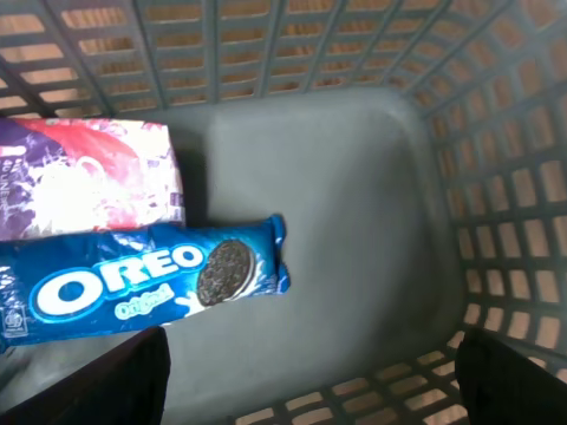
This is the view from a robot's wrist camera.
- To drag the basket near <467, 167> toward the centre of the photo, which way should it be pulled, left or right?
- Left
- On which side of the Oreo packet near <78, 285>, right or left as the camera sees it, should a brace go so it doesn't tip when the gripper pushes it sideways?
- Left
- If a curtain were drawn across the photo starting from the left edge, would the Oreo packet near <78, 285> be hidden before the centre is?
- Yes
